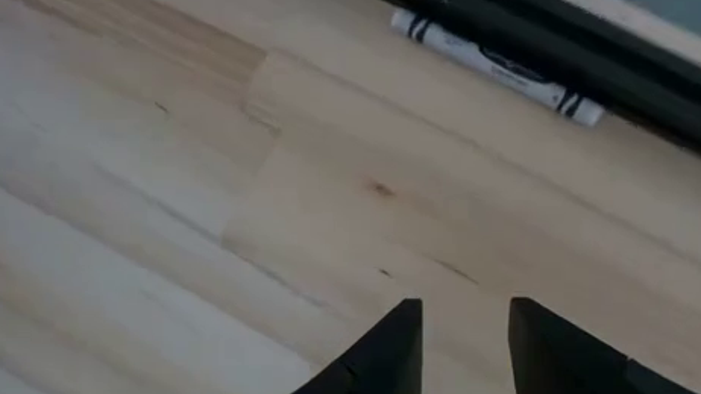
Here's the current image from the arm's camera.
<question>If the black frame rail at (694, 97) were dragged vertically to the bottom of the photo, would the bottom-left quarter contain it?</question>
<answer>no</answer>
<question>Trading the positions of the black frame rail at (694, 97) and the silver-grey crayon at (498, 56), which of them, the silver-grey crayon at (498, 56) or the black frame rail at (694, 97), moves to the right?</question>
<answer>the silver-grey crayon</answer>
